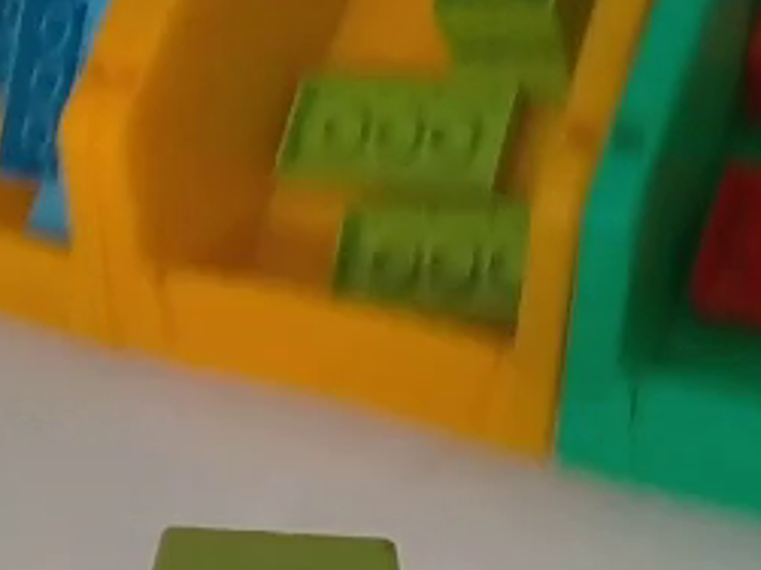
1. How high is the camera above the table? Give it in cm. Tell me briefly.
The camera is at 29.8 centimeters.
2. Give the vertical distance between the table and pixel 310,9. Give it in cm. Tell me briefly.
It's 2.4 centimeters up.
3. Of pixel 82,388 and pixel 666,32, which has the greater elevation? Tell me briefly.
It's pixel 666,32.
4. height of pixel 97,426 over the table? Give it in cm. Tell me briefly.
It's 0.0 centimeters up.
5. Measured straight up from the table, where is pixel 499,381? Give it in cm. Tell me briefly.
It's 4.5 centimeters up.
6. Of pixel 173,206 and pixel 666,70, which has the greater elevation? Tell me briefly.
It's pixel 666,70.
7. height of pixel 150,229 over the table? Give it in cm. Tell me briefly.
It's 5.4 centimeters up.
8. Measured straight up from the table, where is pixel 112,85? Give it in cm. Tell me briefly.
It's 7.9 centimeters up.
